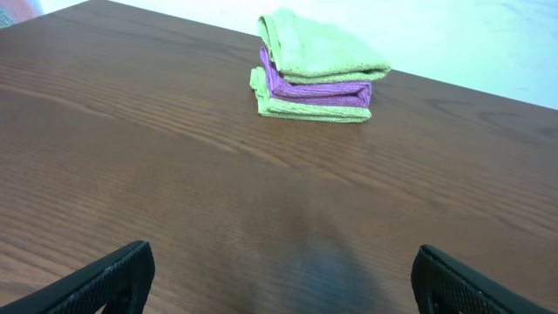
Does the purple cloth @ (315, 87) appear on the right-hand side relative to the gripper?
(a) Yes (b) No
(a) Yes

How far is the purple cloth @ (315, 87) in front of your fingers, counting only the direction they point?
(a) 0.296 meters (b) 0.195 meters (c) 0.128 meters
(a) 0.296 meters

